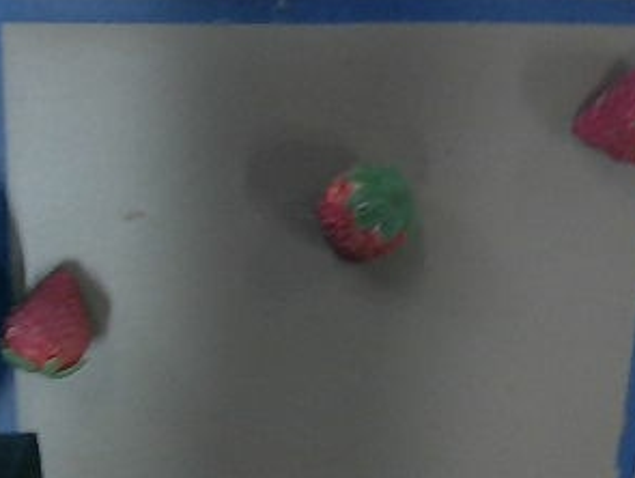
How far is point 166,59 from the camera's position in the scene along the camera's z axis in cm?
33.9

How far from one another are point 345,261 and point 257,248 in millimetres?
32

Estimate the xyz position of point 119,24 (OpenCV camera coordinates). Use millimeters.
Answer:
(-67, -72, 335)

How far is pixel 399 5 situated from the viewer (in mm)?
337

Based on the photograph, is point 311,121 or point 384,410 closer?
point 311,121

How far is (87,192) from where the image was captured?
0.35 m

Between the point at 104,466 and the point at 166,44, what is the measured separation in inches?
6.41

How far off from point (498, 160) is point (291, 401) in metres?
0.12

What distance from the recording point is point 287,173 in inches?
13.89

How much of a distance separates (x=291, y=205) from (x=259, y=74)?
48mm

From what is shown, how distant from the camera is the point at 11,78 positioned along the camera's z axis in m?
0.34

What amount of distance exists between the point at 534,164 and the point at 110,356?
0.17 meters

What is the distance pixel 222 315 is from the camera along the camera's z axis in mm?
368

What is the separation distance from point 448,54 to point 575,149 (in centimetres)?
5.6

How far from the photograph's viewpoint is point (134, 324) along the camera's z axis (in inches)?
14.47

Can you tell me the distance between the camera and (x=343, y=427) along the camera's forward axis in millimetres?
383

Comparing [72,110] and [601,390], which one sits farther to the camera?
[601,390]

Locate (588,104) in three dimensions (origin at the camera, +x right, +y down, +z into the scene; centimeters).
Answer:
(9.3, -4.6, 35.0)

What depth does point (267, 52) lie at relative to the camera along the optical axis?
1.115ft

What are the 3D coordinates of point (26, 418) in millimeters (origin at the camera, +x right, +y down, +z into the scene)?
(-110, 68, 377)

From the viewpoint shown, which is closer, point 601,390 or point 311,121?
point 311,121
